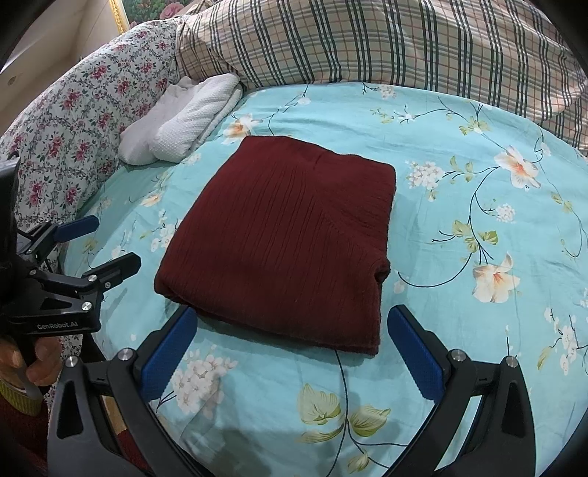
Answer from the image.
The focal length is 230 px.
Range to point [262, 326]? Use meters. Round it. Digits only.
0.18
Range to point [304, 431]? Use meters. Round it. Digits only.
0.14
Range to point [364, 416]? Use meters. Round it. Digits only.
0.14
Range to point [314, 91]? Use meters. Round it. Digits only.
0.44
